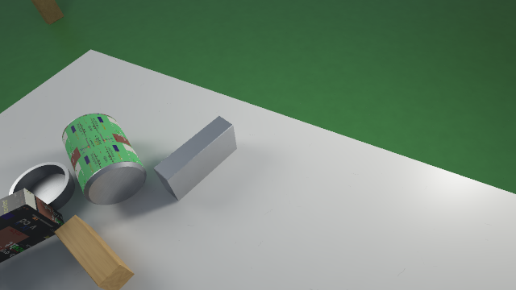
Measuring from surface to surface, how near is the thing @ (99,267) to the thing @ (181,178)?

9 cm

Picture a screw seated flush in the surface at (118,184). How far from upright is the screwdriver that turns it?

90°

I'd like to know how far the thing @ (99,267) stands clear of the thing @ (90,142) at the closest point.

2 cm

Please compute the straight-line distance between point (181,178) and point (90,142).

12 cm

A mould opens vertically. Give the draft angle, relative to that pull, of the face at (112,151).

63°

